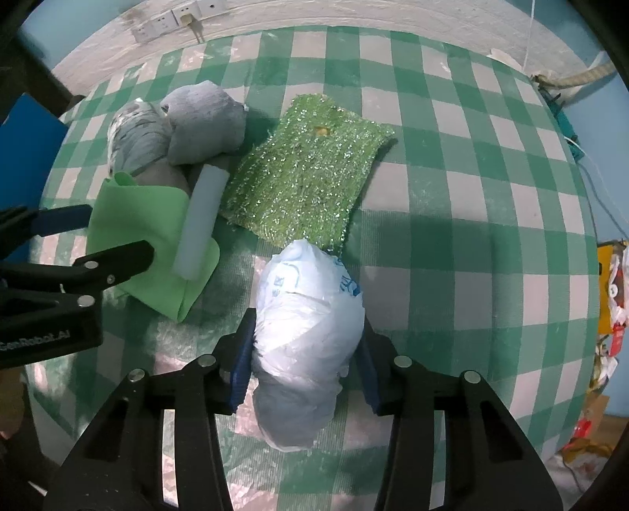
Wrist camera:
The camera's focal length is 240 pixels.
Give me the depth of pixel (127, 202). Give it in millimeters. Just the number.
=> 108
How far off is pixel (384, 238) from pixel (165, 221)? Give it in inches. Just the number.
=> 5.1
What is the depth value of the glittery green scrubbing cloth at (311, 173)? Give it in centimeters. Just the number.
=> 13.6
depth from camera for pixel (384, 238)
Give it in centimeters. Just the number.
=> 13.6
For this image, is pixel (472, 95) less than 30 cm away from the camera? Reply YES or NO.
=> YES
